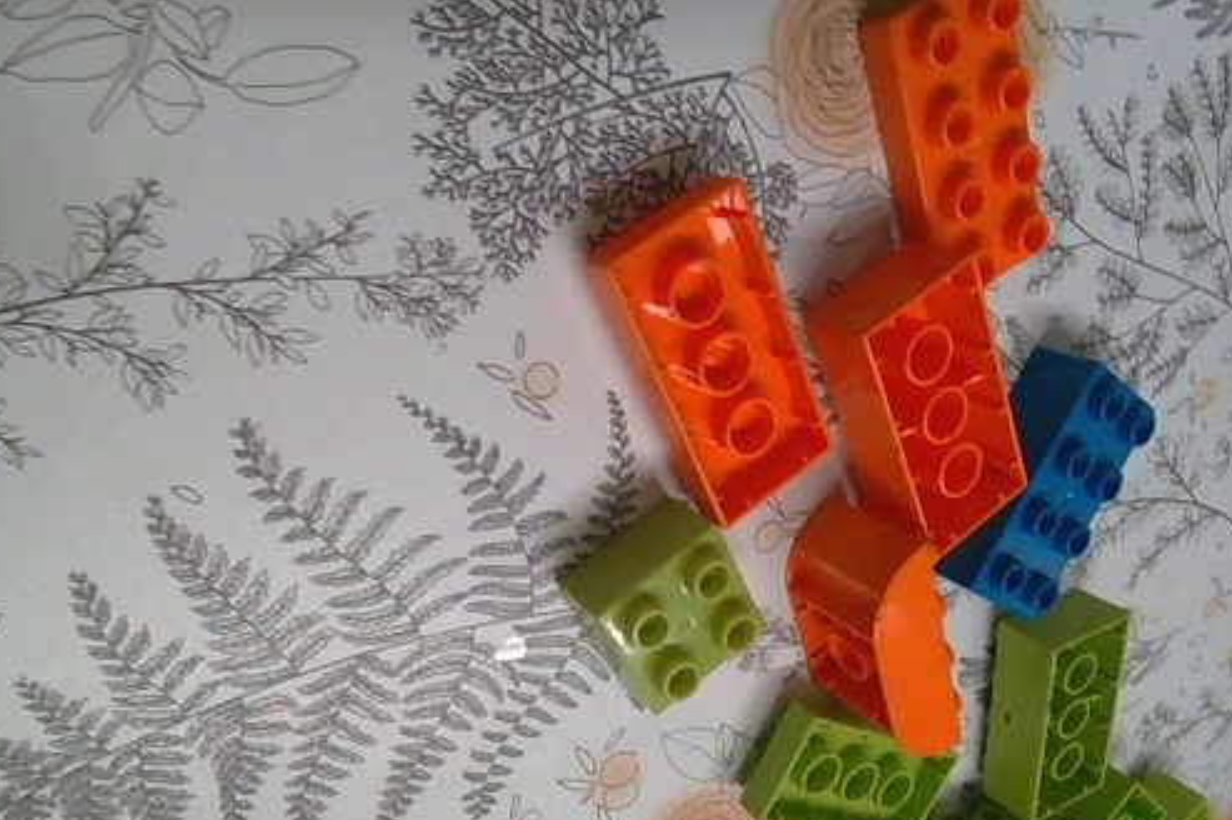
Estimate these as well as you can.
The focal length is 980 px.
[INFO] the blue lego near (1080, 418)-the orange brick near (693, 281) closer to camera: The orange brick.
[INFO] grip width for the lime green studded plastic brick near (670, 606): 0.032 meters.
[INFO] camera-to-lime green studded plastic brick near (670, 606) distance: 0.199 meters.
[INFO] range the lime green studded plastic brick near (670, 606) to the blue lego near (1080, 418): 0.120 meters.
